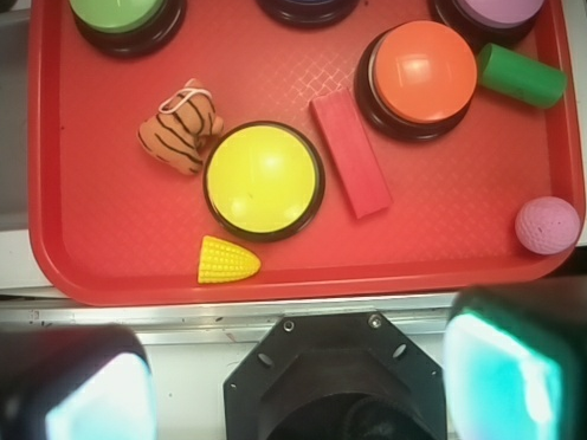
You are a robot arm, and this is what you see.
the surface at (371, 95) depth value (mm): 268
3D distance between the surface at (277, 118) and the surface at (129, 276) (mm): 159
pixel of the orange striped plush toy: (179, 129)
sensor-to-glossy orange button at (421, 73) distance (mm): 255
